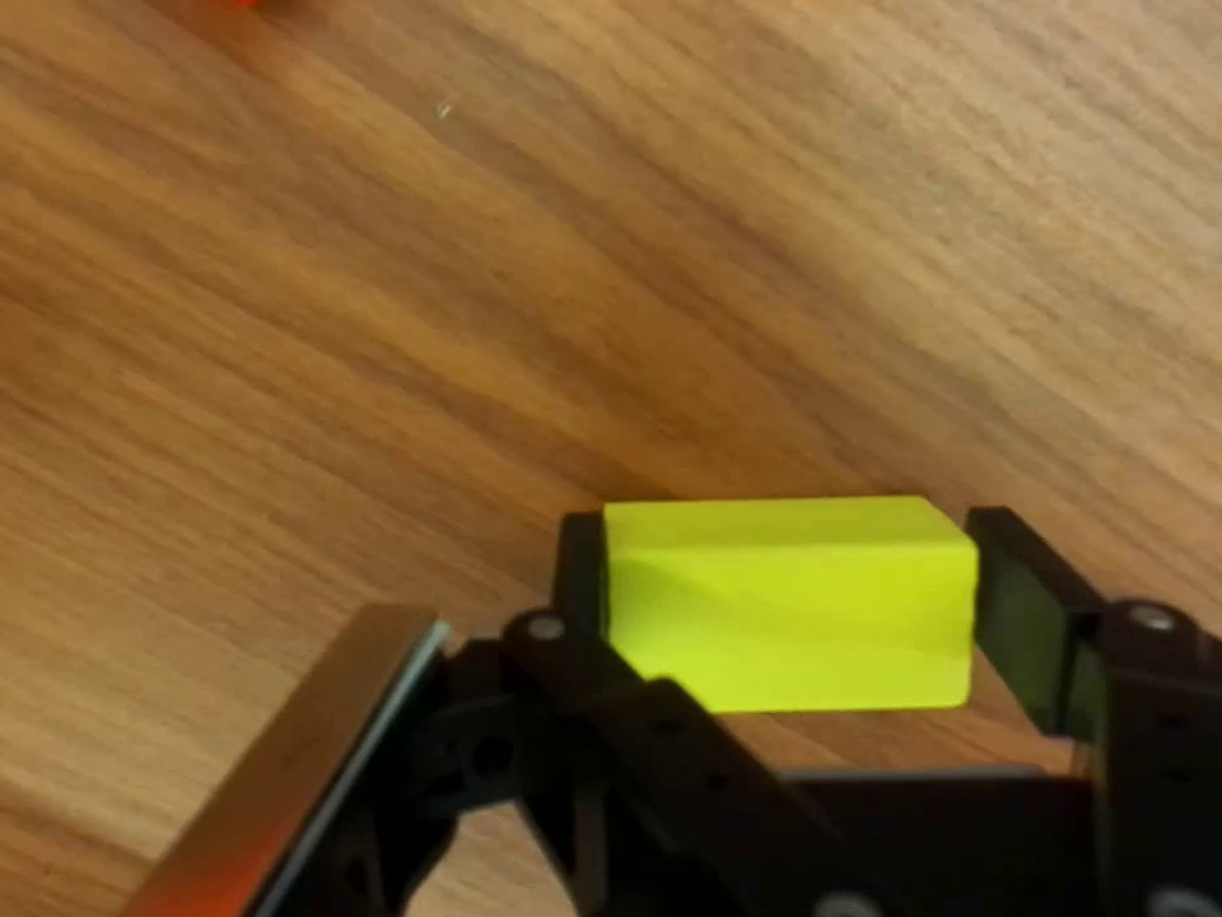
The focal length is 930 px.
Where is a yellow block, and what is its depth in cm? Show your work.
Location: (791, 625)
Edges: (789, 499), (793, 711)
Size in the image = √((793 − 789)² + (711 − 499)²) = 212 px
Actual size ≈ 3.7 cm
Depth = focal length × actual size / size in the image = 930 × 3.7 / 212 = 16.2 cm
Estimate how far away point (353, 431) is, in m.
0.172
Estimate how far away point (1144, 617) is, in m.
0.123
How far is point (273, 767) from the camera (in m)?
0.093
